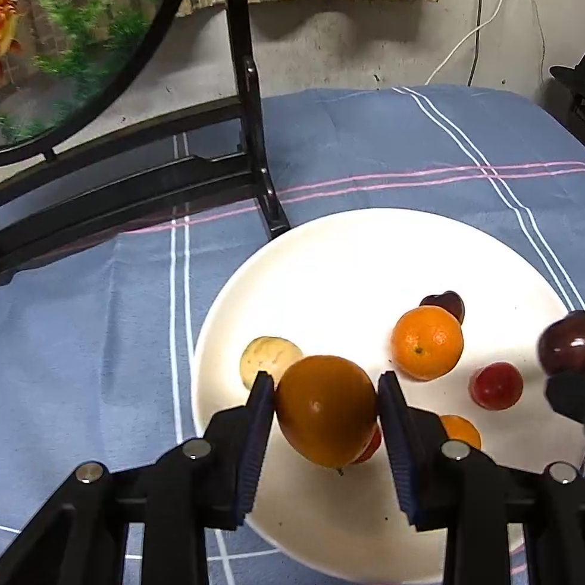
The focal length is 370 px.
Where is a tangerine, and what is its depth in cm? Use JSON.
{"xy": [427, 342], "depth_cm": 20.6}
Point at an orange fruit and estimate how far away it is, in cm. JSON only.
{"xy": [325, 411], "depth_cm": 10.8}
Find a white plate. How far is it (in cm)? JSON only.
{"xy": [324, 266], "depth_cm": 26.9}
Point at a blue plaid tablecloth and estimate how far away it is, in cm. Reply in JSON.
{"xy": [56, 338], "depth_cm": 24.4}
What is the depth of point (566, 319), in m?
0.12
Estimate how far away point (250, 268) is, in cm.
24.9
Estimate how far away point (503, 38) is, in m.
0.81
